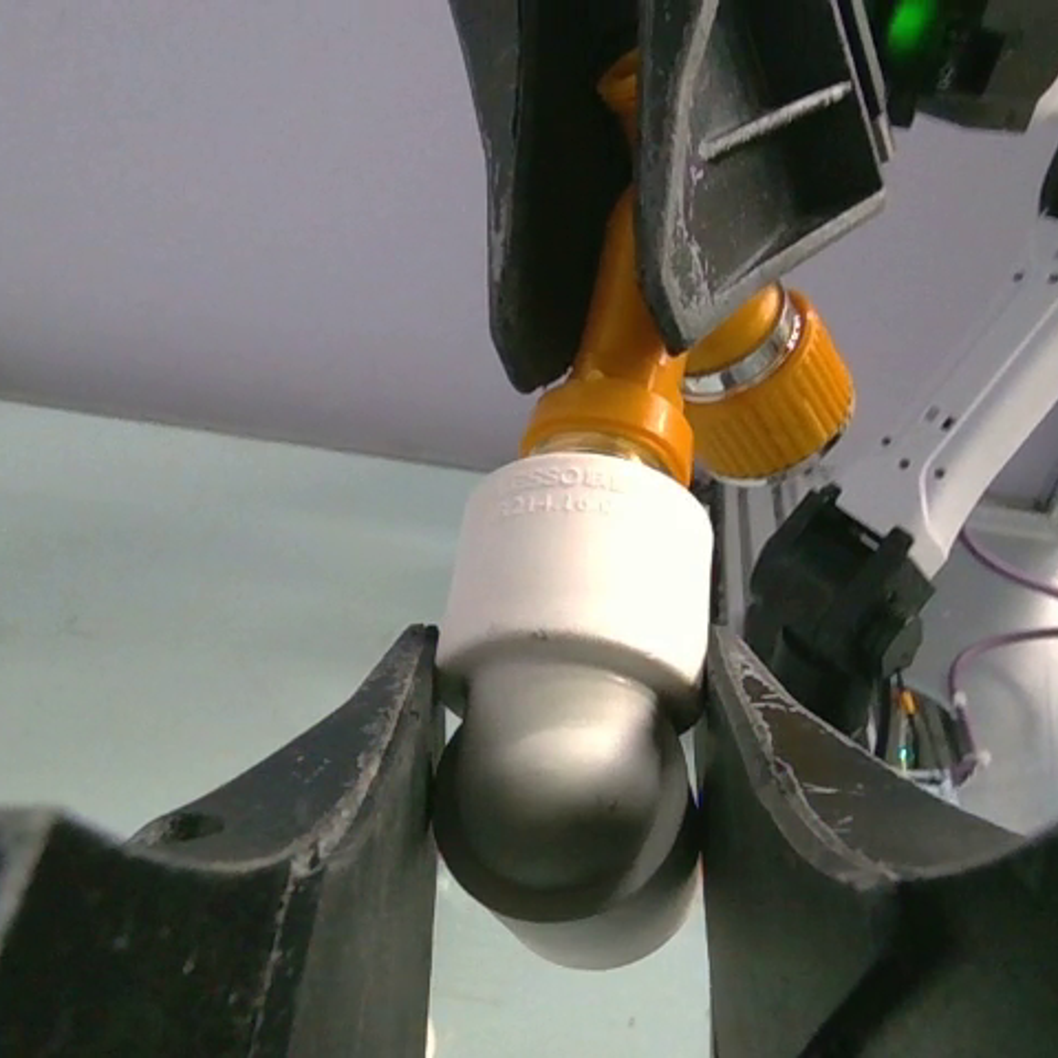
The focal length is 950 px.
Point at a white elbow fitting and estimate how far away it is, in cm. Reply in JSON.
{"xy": [578, 605], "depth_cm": 11.3}
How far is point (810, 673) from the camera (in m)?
0.518
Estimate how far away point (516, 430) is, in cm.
84.9
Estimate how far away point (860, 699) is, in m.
0.519
